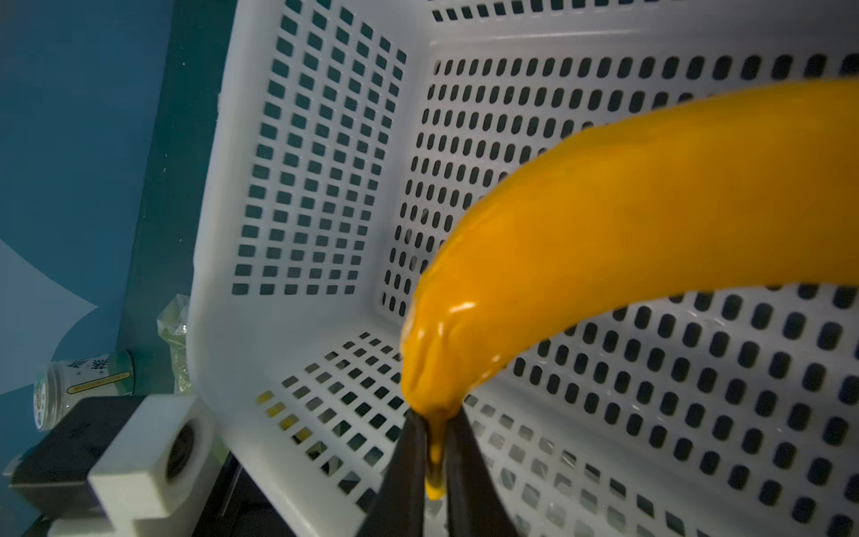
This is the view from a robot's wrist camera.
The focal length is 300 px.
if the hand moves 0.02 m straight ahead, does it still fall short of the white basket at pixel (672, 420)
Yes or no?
Yes
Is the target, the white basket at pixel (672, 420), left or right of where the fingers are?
Right
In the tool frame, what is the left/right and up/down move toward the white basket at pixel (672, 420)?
Right: 0.112 m, then down: 0.037 m
